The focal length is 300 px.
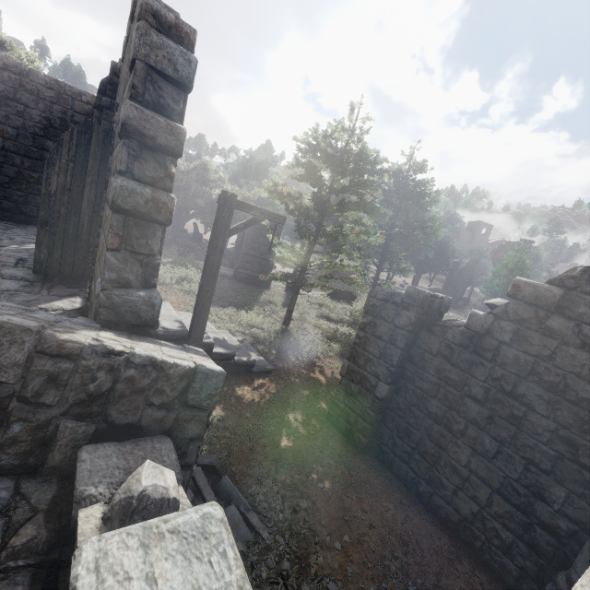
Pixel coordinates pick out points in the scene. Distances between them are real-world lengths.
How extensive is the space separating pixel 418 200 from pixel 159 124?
68.7 ft

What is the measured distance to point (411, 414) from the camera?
6.60 metres

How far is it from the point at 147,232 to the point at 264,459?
4797 millimetres

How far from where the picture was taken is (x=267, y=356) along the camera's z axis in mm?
10336

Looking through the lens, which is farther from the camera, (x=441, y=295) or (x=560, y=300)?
(x=441, y=295)

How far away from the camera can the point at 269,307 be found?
634 inches

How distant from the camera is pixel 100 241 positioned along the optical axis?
5.27 m

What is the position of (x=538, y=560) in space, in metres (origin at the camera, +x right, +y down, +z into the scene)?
(3.95, 4.31, 4.78)

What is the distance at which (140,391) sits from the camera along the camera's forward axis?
2.88m

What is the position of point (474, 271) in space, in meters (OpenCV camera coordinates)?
(29.88, -3.92, 49.16)

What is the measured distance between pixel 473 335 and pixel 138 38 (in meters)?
7.11

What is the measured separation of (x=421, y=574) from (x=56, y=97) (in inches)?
737

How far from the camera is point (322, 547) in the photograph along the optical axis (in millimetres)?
4676

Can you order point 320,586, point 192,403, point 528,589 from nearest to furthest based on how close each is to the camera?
point 192,403 < point 320,586 < point 528,589

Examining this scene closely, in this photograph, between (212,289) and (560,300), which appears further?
(212,289)

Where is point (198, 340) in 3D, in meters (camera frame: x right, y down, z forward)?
(-2.16, 1.02, 6.61)

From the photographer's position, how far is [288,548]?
4.47 metres

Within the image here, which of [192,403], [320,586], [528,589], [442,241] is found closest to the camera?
[192,403]

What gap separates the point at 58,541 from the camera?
6.91 feet

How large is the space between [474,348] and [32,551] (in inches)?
258

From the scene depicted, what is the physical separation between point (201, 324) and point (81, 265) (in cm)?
356

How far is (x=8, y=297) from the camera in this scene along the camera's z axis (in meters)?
5.59

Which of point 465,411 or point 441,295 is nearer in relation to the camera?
point 465,411
